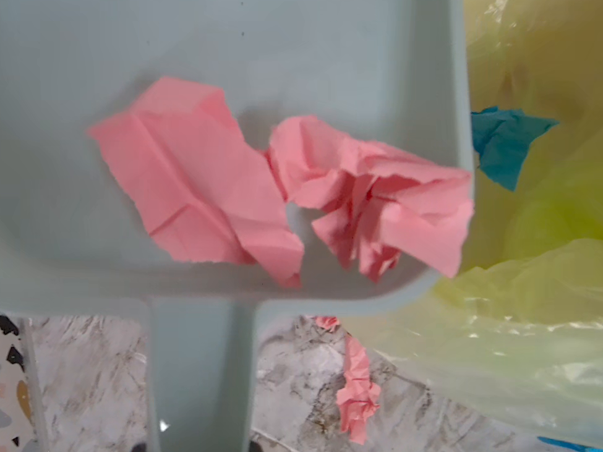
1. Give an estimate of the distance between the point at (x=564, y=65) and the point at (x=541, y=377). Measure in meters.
About 0.247 meters.
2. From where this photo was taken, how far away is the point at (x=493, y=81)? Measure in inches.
About 13.4 inches.
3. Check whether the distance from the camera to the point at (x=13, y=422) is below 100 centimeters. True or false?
True.
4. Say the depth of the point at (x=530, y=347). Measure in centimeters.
About 14.7 centimeters.
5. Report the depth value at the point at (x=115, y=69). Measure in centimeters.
About 9.7 centimeters.
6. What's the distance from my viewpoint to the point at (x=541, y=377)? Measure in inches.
About 6.4 inches.
